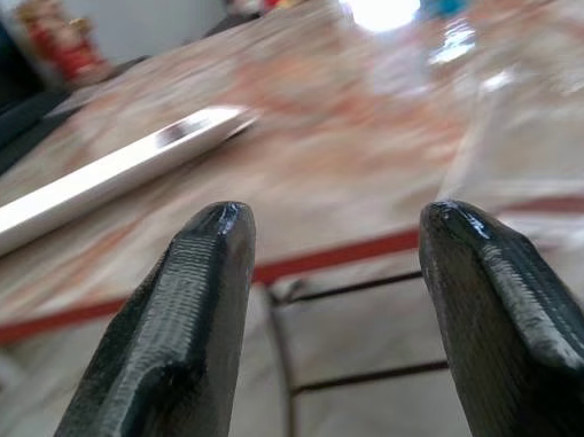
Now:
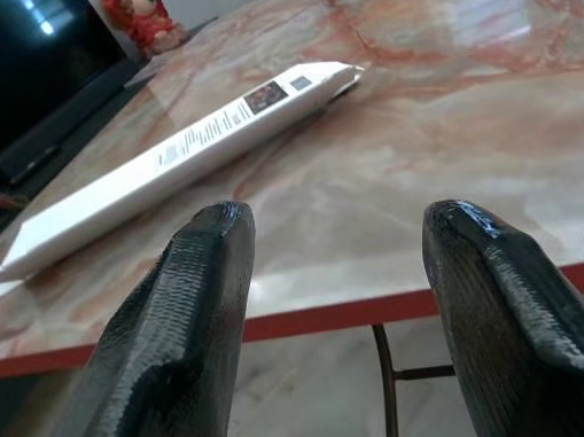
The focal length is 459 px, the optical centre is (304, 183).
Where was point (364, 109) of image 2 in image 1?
[250, 146]
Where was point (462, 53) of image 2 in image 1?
[327, 108]
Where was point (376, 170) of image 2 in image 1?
[252, 189]
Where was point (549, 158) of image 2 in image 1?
[359, 182]
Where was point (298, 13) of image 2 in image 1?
[215, 63]
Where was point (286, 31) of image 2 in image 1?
[203, 78]
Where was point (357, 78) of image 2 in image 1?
[251, 122]
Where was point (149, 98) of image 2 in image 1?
[74, 129]
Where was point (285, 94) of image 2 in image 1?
[190, 132]
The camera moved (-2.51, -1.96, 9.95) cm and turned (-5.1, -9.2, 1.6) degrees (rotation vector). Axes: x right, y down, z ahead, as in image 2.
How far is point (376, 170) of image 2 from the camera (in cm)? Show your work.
Match in image 1: (252, 189)
Lens distortion: small
Corrected for the turn = (252, 189) rotated by (5.1, 9.2, -1.6) degrees = (326, 148)
Disparity in x = 326 - 376 = -50 px
Pixels from centre = 326 - 304 = 22 px
Depth = (focal length × move right - pixels from centre × move ahead) / disparity = (459 × (-2.51) - 22 × 9.95) / (-50) = (-1152.09 - 218.9) / (-50) = -1370.99 / (-50) = 27.4 cm
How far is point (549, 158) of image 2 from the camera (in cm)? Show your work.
Match in image 1: (359, 182)
Lens distortion: small
Corrected for the turn = (359, 182) rotated by (5.1, 9.2, -1.6) degrees = (436, 138)
Disparity in x = 436 - 549 = -113 px
Pixels from centre = 436 - 304 = 132 px
Depth = (focal length × move right - pixels from centre × move ahead) / disparity = (459 × (-2.51) - 132 × 9.95) / (-113) = (-1152.09 - 1313.4) / (-113) = -2465.49 / (-113) = 21.8 cm
